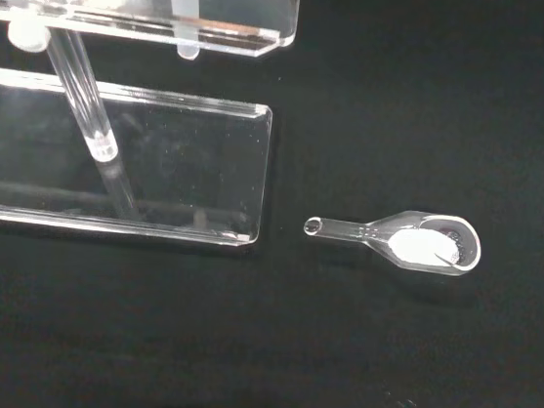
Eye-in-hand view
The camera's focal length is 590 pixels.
camera range to the point at (78,53) ... 0.279 m
the point at (381,105) vs the point at (353,327) farther ... the point at (381,105)
depth of the point at (207,295) ... 0.347 m
the point at (127,100) distance to camera ... 0.389 m
the point at (236,213) distance to camera ... 0.367 m
depth of the point at (146,330) ... 0.337 m
